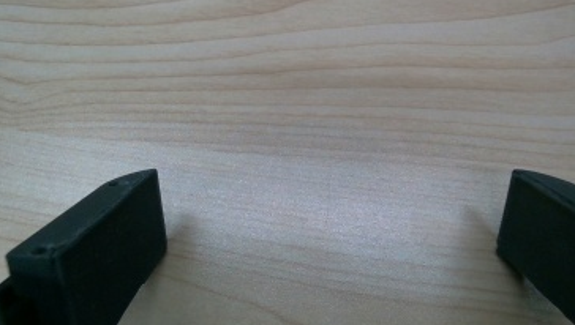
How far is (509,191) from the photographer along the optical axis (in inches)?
3.07

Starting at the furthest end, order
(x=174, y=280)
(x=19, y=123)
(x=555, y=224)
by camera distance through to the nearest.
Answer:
(x=19, y=123)
(x=174, y=280)
(x=555, y=224)

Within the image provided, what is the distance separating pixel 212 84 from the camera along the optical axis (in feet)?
0.406

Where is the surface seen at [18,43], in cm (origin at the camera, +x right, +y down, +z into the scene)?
(-10.4, -4.6, 13.6)

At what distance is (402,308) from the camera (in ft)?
0.291

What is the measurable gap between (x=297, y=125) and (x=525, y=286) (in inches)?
3.16

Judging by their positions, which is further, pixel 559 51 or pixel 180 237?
pixel 559 51

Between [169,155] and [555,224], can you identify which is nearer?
[555,224]

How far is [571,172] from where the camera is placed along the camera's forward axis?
103mm

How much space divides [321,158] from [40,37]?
12.0 cm

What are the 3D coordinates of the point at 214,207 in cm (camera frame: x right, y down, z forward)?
(-2.2, 1.3, 10.3)

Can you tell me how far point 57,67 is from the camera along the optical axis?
0.130m

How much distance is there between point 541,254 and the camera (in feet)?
0.229

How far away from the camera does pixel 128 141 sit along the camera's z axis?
115mm

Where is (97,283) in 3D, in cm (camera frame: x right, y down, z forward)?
(-3.4, 2.1, 6.2)

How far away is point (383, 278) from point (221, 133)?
0.067 m

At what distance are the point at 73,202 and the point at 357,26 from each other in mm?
117

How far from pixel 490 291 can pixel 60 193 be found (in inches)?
5.01

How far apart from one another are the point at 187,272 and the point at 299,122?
2.26 inches

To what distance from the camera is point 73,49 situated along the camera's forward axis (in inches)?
5.26

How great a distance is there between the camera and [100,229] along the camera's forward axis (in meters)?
0.063

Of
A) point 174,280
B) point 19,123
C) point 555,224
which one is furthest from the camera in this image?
point 19,123

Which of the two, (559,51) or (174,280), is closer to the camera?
(174,280)
